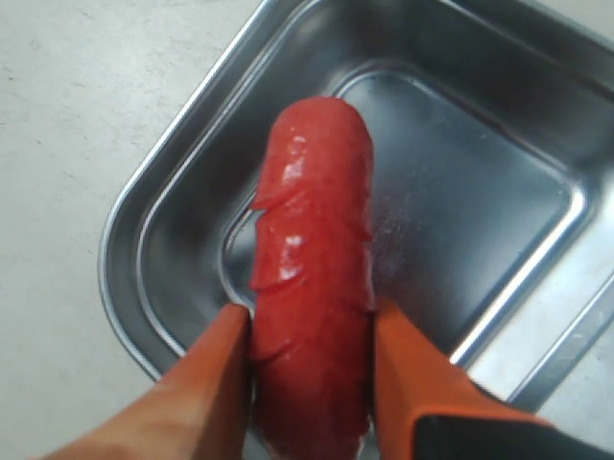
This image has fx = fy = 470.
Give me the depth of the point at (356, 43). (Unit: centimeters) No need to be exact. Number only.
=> 19
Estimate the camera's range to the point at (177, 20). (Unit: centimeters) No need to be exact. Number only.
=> 24
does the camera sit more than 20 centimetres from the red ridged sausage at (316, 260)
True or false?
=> false
